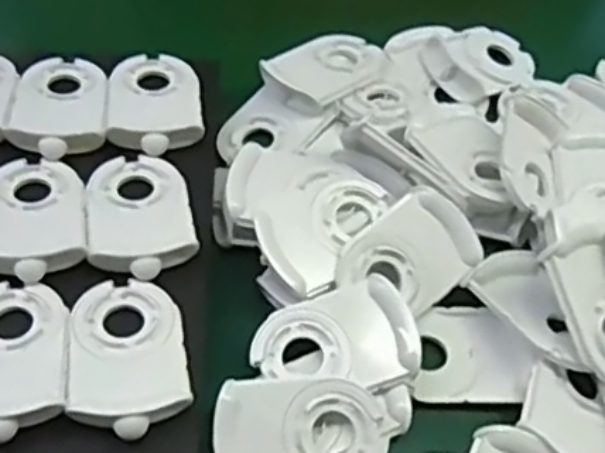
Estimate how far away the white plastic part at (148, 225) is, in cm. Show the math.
Opposite edges: (141, 155), (142, 280)
Physical span ≈ 6.9 cm
Apparent span = √((142 − 141)² + (280 − 155)²) = 125 px
Focal length ≈ 810 px
Distance = focal length × physical span ÷ apparent span = 810 × 6.9 ÷ 125 = 44.7 cm
